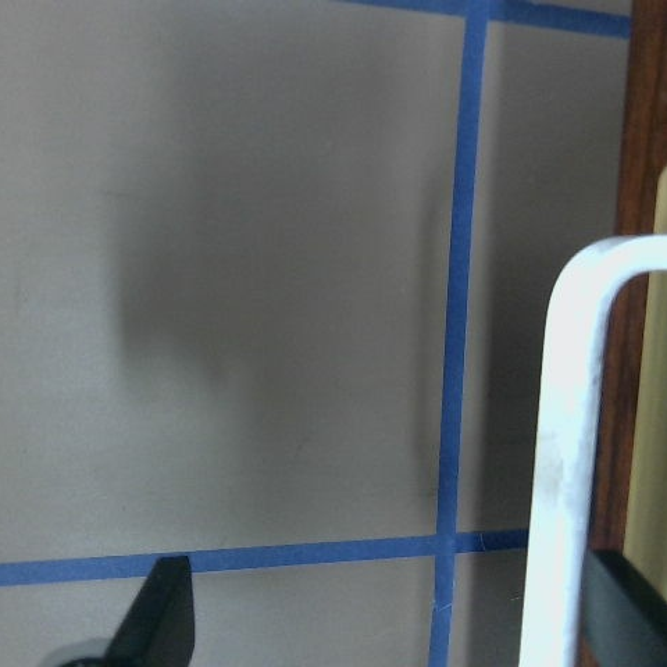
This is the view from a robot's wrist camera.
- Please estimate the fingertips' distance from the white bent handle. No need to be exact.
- I estimate 3 inches.
